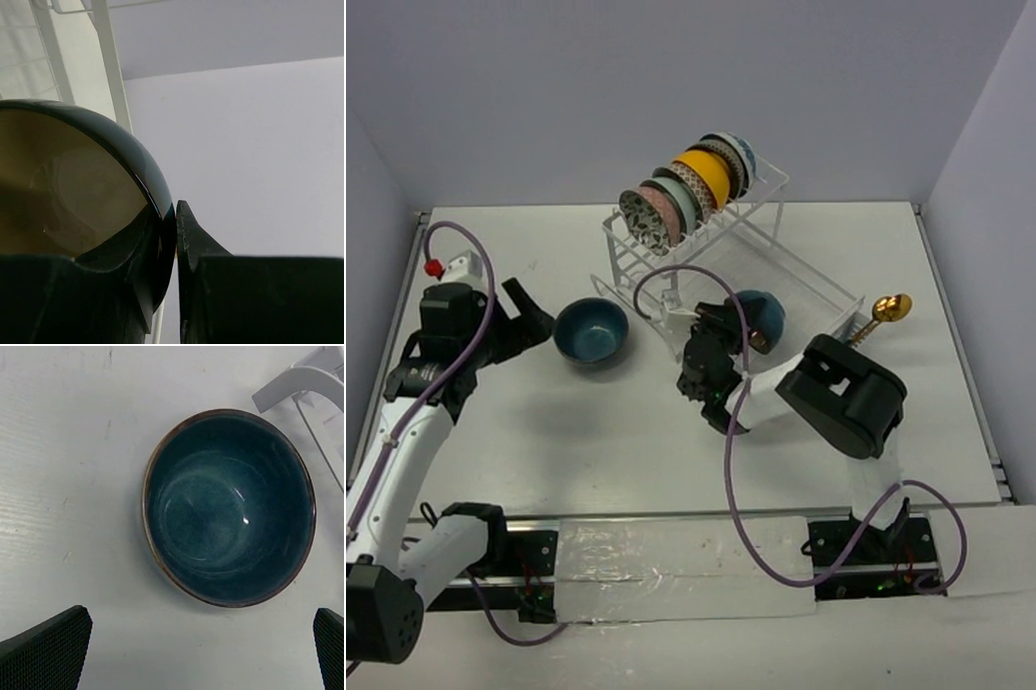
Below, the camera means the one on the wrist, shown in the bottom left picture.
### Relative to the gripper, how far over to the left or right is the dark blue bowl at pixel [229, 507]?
right 1.4 centimeters

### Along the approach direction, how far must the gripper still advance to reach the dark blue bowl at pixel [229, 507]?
18.0 centimeters

